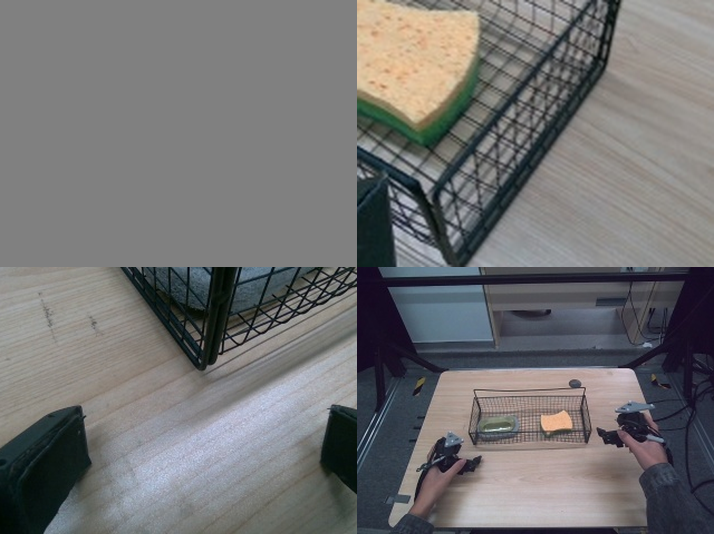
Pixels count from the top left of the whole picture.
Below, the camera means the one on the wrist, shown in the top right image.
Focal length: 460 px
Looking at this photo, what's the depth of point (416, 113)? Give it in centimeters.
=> Approximately 20.9 centimeters.
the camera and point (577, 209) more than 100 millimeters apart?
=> yes
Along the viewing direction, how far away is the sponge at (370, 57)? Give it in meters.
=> 0.227 meters.
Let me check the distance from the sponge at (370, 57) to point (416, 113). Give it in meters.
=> Roughly 0.043 meters in a straight line.
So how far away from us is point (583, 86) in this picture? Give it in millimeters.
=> Around 257 millimeters.
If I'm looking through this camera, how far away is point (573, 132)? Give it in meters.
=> 0.241 meters or so.
